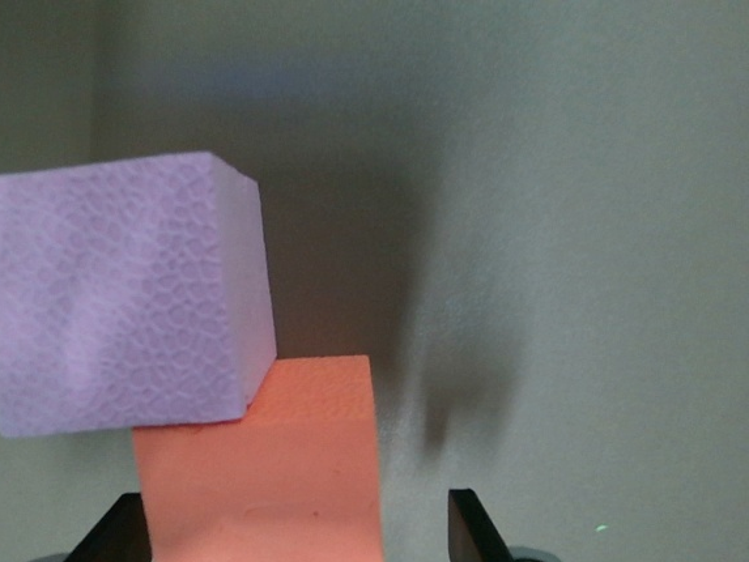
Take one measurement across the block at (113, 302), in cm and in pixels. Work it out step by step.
Physical span: about 5.5 cm
Edge pixels: (96, 163), (128, 425)
Span in the image = sqrt((128 - 96)^2 + (425 - 163)^2) = 264 px
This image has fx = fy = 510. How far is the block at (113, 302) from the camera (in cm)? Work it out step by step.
Depth = focal length * physical span / span in the image = 510 * 5.5 / 264 = 10.6 cm
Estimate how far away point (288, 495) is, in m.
0.12
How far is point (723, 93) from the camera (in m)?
0.15
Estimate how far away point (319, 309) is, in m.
0.17
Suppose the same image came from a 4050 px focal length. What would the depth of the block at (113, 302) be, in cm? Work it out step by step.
Depth = focal length * physical span / span in the image = 4050 * 5.5 / 264 = 84.4 cm
